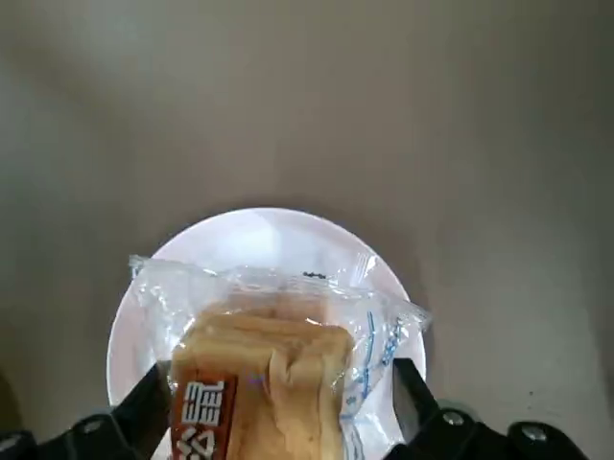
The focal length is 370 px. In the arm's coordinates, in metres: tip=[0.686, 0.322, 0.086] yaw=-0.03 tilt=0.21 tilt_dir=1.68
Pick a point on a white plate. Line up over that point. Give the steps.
White plate: pixel (295, 241)
Going straight down, the gripper lands at: (287, 361)
Error right in the image: about -0.002 m
Error up in the image: about 0.056 m
Image right, in the arm's axes = (cos(yaw), sin(yaw)) = (cos(-0.03), sin(-0.03)) = (1.000, -0.030)
Image up, in the arm's axes = (-sin(yaw), cos(yaw)) = (0.030, 1.000)
Move = error right * image right + error up * image up = -0.002 * (1.000, -0.030) + 0.056 * (0.030, 1.000) = (0.000, 0.056) m
Goal = tip + move = (0.686, 0.322) + (0.000, 0.056) = (0.686, 0.378) m
Length of the move = sqrt(0.000^2 + 0.056^2) = 0.056 m
Already lined up (within 0.02 m)? 0.056 >= 0.02, so no
